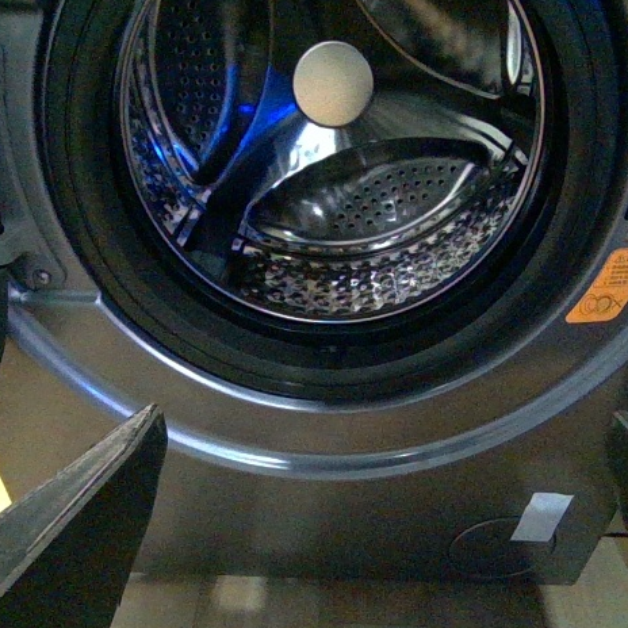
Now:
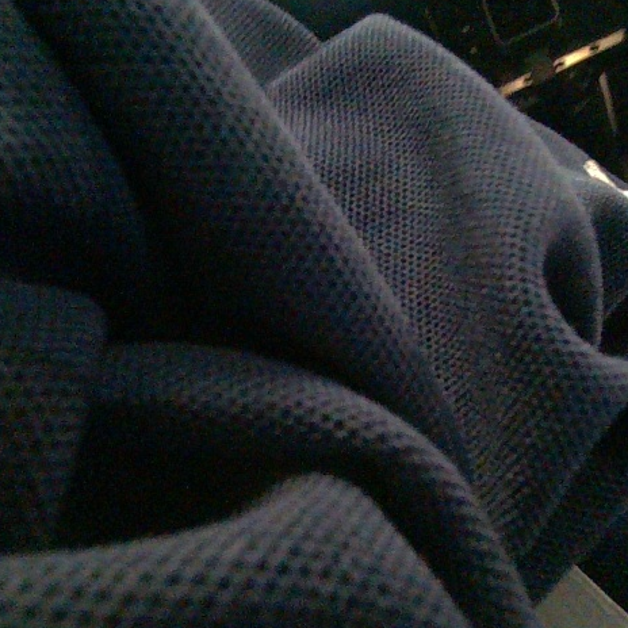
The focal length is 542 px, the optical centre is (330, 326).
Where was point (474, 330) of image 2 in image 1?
out of view
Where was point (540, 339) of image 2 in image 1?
out of view
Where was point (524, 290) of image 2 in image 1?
out of view
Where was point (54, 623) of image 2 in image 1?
out of view
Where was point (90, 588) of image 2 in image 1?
out of view
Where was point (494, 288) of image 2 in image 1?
out of view
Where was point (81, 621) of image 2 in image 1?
out of view
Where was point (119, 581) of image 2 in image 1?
out of view
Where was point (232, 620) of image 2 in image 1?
on the gripper
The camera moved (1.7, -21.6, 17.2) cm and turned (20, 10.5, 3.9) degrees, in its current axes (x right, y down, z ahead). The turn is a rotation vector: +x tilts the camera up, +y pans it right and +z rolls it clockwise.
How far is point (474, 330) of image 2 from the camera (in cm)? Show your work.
In image 1: out of view, so can't triangulate
Depth ≈ 6.3 cm
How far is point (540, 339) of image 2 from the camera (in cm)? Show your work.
In image 1: out of view, so can't triangulate
Depth ≈ 6.0 cm
